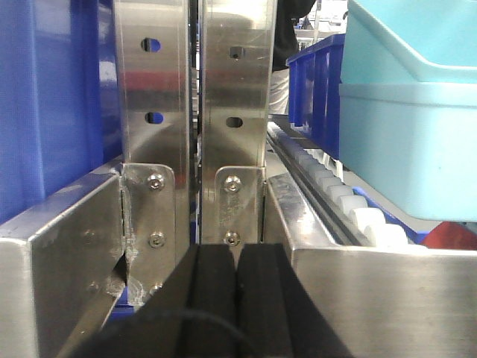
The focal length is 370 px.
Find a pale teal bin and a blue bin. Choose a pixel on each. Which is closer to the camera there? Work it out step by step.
Pale teal bin: pixel (408, 136), depth ≈ 28.5 cm
Blue bin: pixel (315, 67), depth ≈ 62.0 cm
Depths: 28.5 < 62.0
Closer: pale teal bin
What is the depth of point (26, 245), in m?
0.160
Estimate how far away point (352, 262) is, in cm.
15.8
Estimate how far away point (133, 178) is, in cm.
27.5
